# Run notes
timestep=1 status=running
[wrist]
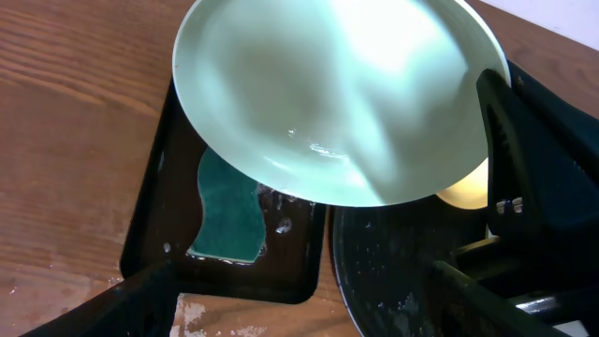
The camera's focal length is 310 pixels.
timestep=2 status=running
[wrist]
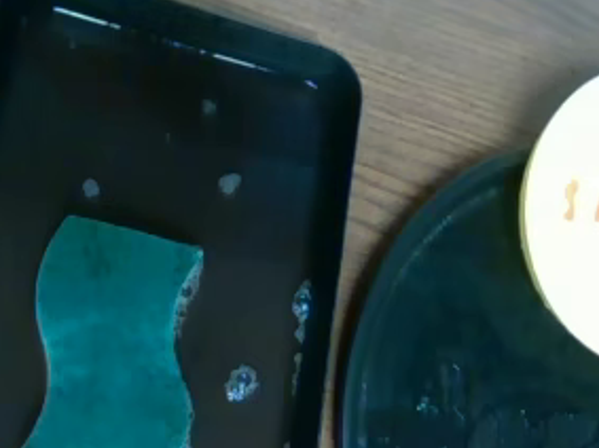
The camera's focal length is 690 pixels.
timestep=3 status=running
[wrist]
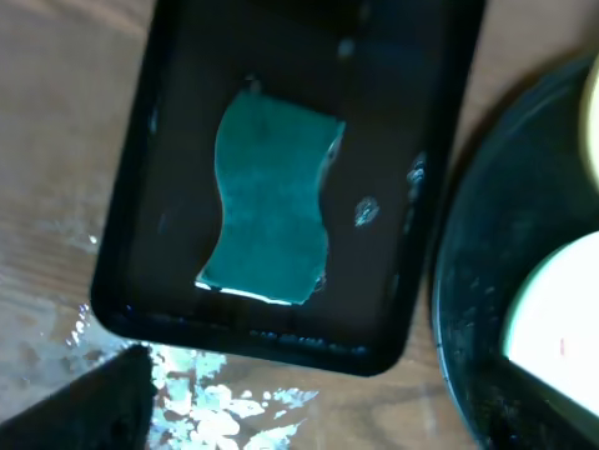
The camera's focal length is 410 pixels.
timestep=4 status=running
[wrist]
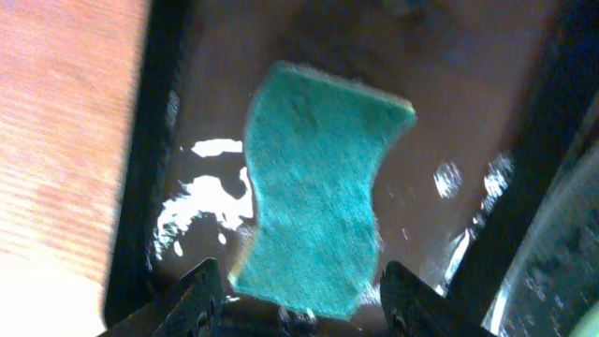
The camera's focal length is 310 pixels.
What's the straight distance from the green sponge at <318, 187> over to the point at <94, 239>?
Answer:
5.5 in.
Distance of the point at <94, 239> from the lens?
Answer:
7.1 in.
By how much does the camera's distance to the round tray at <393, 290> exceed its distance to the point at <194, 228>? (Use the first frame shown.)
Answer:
2.2 in.
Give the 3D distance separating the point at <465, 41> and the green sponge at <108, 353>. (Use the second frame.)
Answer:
12.1 in.
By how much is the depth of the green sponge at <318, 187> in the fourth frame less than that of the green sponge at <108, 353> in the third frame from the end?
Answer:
5.8 in.
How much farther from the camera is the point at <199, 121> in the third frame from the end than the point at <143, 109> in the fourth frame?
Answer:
9.5 in.
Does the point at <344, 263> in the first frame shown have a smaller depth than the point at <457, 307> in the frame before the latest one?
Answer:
Nope.
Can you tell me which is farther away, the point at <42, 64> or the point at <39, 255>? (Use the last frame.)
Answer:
The point at <39, 255>.
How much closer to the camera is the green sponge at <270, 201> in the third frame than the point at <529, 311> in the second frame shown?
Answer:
6.7 in.
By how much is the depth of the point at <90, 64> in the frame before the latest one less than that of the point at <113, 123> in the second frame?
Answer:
4.3 in.
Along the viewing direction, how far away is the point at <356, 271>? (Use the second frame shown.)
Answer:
15.4 in.
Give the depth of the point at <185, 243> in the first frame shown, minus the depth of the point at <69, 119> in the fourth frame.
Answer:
5.9 in.
